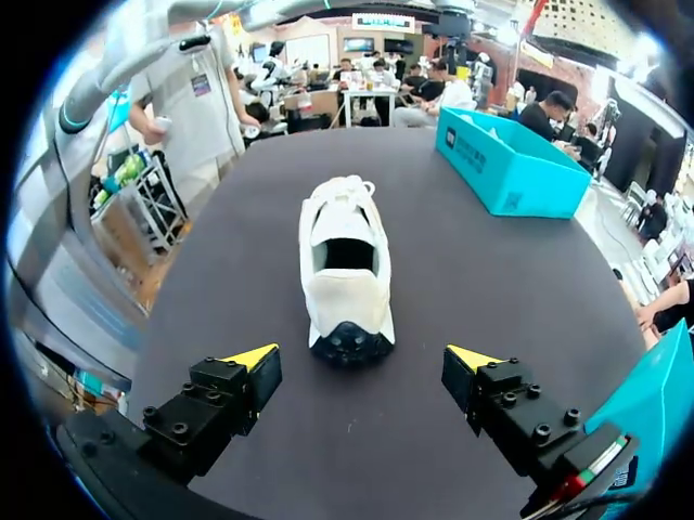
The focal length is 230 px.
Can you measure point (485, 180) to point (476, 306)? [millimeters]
Somewhere around 279 millimeters.

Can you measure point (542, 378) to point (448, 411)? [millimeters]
Somewhere around 138 millimeters.

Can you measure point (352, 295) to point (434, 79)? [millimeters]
Somewhere around 3154 millimeters.

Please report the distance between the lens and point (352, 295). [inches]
Point (352, 295) sits about 6.6 inches away.

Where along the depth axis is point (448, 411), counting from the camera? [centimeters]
I'd say 19.0 centimeters.

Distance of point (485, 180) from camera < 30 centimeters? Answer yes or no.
no

